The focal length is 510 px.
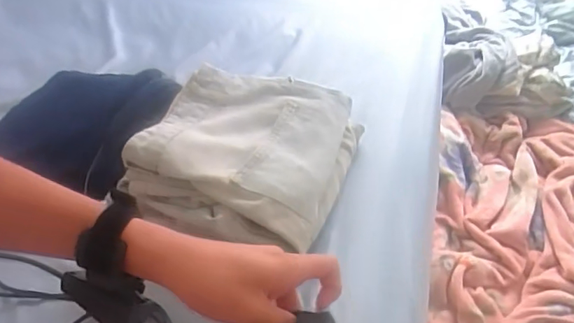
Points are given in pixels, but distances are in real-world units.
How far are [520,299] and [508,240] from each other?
13.3 centimetres

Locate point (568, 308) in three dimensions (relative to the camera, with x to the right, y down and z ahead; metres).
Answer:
(0.548, 0.287, 0.985)

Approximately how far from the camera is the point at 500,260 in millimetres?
1076

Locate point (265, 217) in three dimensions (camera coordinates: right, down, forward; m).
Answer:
(-0.023, 0.059, 0.535)

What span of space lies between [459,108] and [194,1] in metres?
0.755

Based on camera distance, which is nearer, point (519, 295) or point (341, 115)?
point (341, 115)

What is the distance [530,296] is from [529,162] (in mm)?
393

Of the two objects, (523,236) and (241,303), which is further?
(523,236)

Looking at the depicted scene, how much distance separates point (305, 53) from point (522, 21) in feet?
4.509

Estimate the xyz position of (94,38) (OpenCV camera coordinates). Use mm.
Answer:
(-372, -238, 974)

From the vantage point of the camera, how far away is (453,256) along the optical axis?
106.9cm

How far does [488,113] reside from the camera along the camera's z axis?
1.382m

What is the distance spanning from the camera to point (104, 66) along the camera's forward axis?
2.969ft

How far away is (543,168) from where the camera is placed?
1.250 meters

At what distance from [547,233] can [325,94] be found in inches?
29.85

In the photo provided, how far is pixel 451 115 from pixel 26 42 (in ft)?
3.304

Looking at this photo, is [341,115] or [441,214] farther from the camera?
[441,214]

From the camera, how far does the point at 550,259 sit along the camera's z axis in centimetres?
107.3

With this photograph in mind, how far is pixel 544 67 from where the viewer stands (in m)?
1.430

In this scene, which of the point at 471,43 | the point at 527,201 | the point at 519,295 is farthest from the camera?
the point at 471,43

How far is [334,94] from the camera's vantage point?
670 millimetres

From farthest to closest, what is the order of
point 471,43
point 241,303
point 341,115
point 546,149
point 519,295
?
point 471,43 → point 546,149 → point 519,295 → point 341,115 → point 241,303

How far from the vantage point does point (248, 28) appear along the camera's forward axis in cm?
100.0
